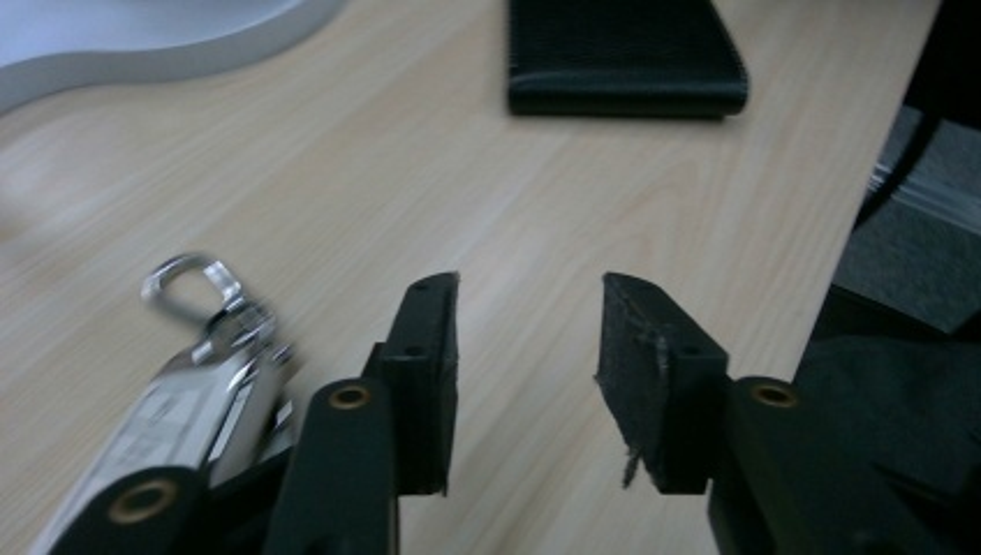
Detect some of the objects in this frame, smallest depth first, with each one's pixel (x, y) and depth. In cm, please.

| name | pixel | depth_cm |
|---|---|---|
| silver keychain | [216, 408] | 12.5 |
| grey monitor stand | [47, 47] | 20.6 |
| black leather wallet | [674, 58] | 21.5 |

